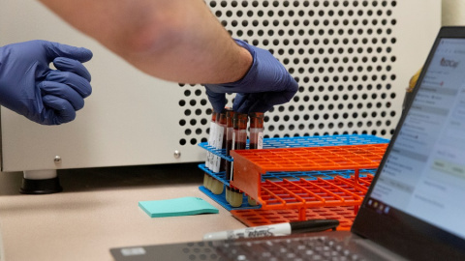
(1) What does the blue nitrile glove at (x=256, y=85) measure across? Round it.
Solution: 4 in
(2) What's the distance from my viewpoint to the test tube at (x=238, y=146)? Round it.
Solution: 43 in
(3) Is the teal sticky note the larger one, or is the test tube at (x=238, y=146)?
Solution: the test tube
